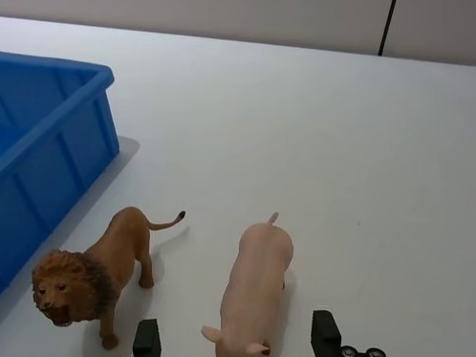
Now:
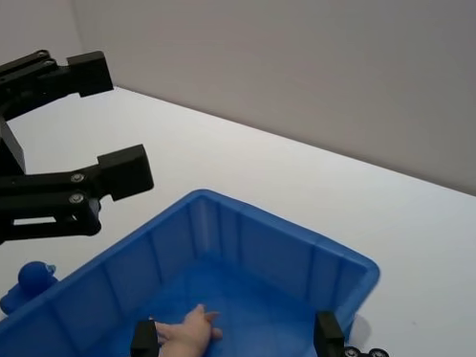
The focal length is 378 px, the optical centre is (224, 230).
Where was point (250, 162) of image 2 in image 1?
[28, 48]
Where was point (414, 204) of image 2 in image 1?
[184, 51]
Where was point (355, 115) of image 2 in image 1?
out of view
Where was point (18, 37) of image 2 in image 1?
out of view
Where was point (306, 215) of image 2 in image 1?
hidden
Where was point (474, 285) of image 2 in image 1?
[227, 95]
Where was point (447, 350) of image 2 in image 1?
[201, 140]
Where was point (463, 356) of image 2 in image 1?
[212, 140]
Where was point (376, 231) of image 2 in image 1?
[148, 76]
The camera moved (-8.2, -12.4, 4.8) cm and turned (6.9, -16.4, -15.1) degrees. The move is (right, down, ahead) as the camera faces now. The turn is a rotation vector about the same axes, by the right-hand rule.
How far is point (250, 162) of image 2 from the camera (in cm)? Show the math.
In image 1: (28, 48)
Lens distortion: small
Without the rotation = (28, 48) rotated by (-6.9, 16.4, 15.1) degrees = (196, 87)
Shift in y = 87 - 162 = -75 px
Pixels from centre = 87 - 230 = -143 px
Depth = (focal length * move down - pixels from centre * move ahead) / shift = (378 * (-12.4) - (-143) * 4.8) / (-75) = (-4687.2 - (-686.4)) / (-75) = -4000.8 / (-75) = 53.3 cm
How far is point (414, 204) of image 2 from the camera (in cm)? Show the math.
In image 1: (184, 51)
Lens distortion: small
Without the rotation = (184, 51) rotated by (-6.9, 16.4, 15.1) degrees = (333, 110)
Shift in y = 110 - 204 = -94 px
Pixels from centre = 110 - 230 = -120 px
Depth = (focal length * move down - pixels from centre * move ahead) / shift = (378 * (-12.4) - (-120) * 4.8) / (-94) = (-4687.2 - (-576)) / (-94) = -4111.2 / (-94) = 43.7 cm
